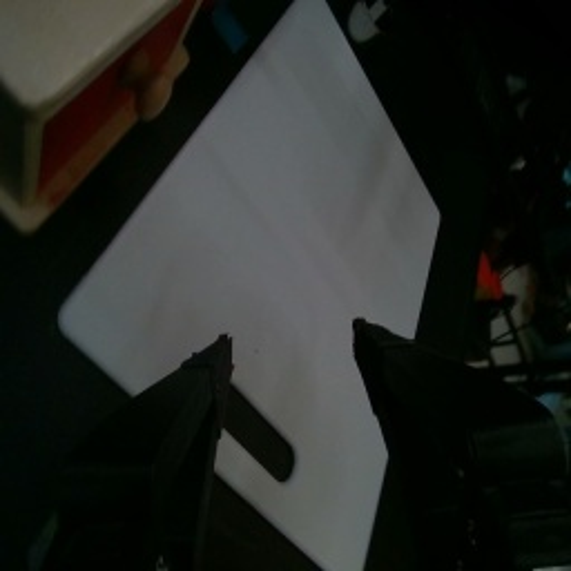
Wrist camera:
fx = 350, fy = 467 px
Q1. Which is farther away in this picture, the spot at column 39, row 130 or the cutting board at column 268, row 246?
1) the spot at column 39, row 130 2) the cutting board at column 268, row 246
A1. 2) the cutting board at column 268, row 246

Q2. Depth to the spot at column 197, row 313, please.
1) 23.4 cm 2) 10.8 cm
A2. 1) 23.4 cm

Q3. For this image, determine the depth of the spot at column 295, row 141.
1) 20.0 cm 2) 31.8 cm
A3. 2) 31.8 cm

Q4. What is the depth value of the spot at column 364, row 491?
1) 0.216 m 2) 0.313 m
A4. 2) 0.313 m

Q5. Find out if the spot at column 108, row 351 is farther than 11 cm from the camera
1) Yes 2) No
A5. 1) Yes

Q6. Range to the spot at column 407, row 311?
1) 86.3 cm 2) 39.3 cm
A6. 2) 39.3 cm

